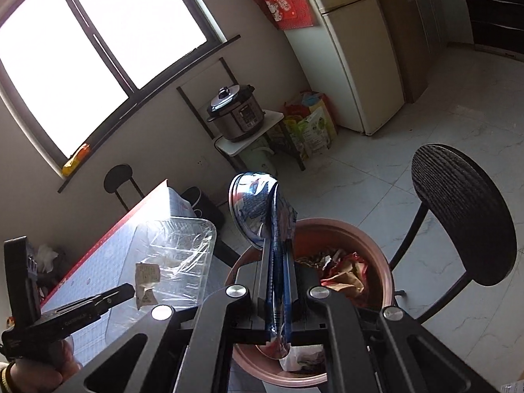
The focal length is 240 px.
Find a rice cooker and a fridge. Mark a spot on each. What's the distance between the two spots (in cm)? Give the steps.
Rice cooker: at (235, 113), depth: about 120.3 cm
Fridge: at (346, 55), depth: about 115.0 cm
Offset in the image plane: about 68.8 cm
Depth offset = 120.3 - 115.0 = 5.3 cm
Distance = sqrt(offset in the image plane^2 + depth offset^2) = sqrt(68.8^2 + 5.3^2) = 69.0 cm
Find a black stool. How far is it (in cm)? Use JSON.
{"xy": [118, 174], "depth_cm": 115.2}
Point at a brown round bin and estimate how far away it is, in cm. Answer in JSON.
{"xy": [315, 234], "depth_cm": 38.4}
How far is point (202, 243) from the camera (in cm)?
24.9
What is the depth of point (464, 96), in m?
1.348
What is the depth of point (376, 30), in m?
1.170
